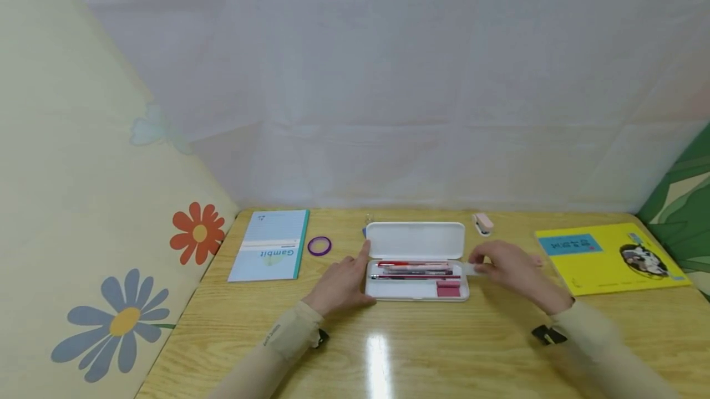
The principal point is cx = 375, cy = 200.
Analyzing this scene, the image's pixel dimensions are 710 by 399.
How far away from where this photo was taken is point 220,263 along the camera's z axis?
0.599 metres

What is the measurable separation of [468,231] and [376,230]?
0.809 feet

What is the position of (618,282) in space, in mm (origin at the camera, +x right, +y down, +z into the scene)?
(478, 179, 532)

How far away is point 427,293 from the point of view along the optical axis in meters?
0.533

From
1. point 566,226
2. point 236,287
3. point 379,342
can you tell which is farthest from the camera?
point 566,226

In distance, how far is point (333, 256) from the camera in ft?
1.987

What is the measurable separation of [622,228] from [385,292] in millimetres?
563

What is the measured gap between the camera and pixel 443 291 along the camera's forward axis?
1.754 feet

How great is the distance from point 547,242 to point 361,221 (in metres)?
0.428

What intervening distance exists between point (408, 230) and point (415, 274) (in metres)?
0.103

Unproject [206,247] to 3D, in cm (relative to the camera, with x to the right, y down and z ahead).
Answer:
(-37.4, 11.6, 59.5)

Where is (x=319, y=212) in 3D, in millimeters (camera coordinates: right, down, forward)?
(-147, 35, 707)

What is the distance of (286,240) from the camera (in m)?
0.632

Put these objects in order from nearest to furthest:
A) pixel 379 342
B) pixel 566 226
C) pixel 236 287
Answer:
pixel 379 342
pixel 236 287
pixel 566 226

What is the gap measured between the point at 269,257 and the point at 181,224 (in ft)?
0.607

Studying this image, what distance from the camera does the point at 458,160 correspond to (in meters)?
0.570

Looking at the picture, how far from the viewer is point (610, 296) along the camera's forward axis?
0.514m

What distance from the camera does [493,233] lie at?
63.7 cm

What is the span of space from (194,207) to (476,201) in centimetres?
63.4

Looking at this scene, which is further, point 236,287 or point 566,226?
point 566,226

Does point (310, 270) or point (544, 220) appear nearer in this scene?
point (310, 270)

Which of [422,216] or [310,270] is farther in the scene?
[422,216]

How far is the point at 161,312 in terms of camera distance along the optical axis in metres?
0.483
